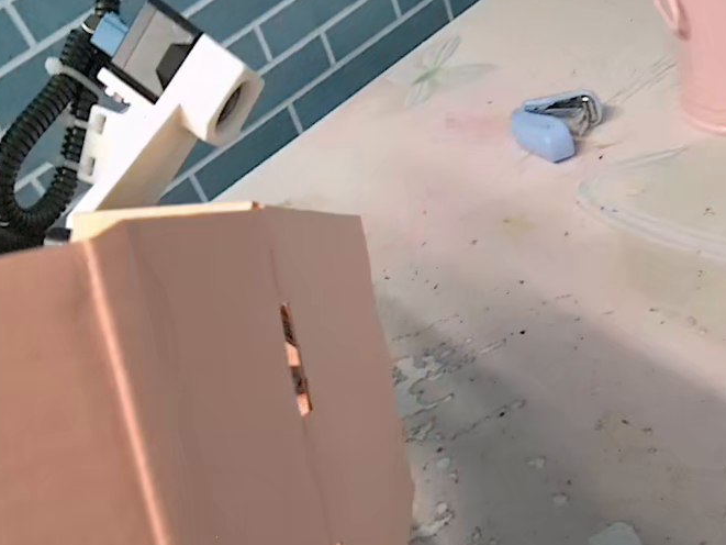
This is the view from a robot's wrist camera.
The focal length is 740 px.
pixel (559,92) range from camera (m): 0.607
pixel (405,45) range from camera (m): 0.845
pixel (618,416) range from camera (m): 0.371
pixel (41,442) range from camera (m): 0.088
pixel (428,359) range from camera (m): 0.445
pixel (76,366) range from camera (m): 0.090
